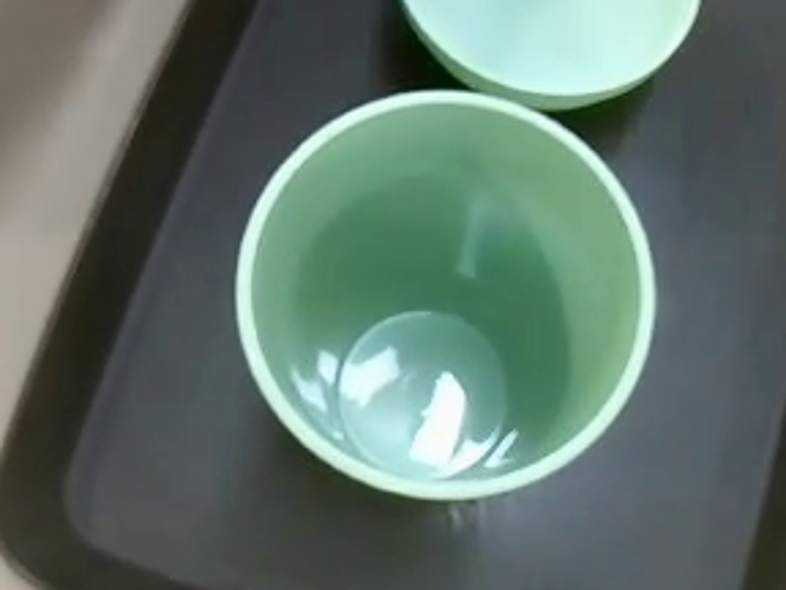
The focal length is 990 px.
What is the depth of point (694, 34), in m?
0.407
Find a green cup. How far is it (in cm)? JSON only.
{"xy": [446, 296], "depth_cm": 34.3}
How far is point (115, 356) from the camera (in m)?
0.352
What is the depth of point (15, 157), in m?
0.370
